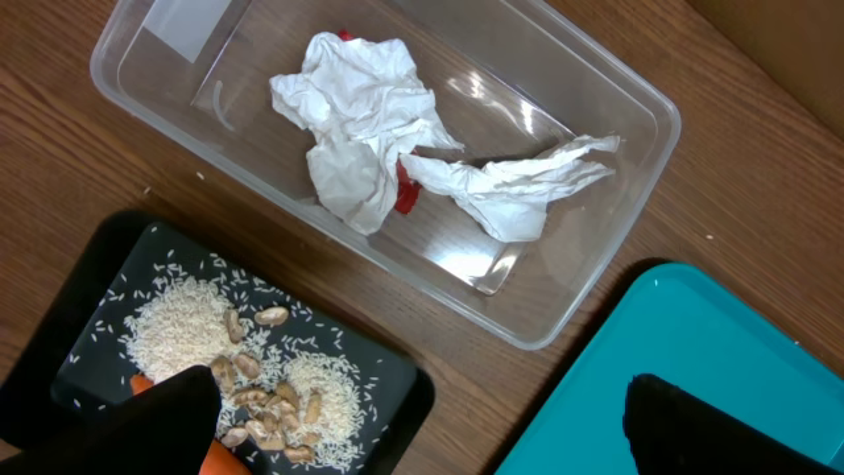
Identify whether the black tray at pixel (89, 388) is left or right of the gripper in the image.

left

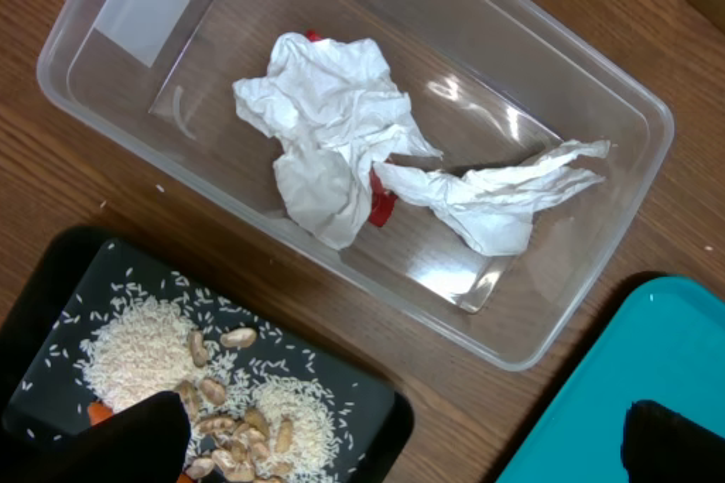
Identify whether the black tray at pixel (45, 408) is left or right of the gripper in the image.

left

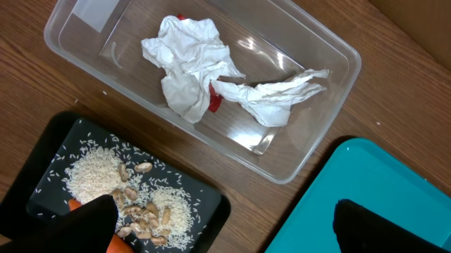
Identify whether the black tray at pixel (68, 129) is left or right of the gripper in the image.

left

